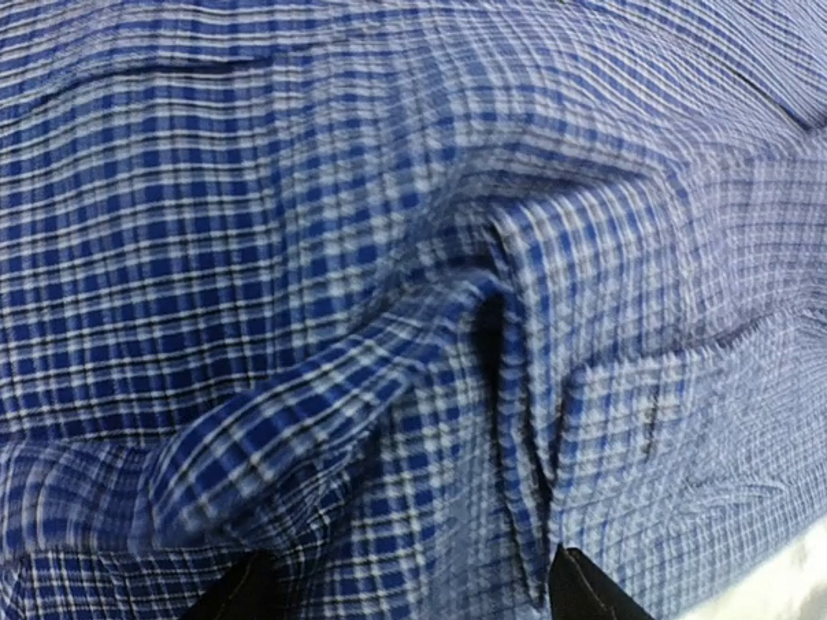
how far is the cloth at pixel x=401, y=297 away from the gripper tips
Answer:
61mm
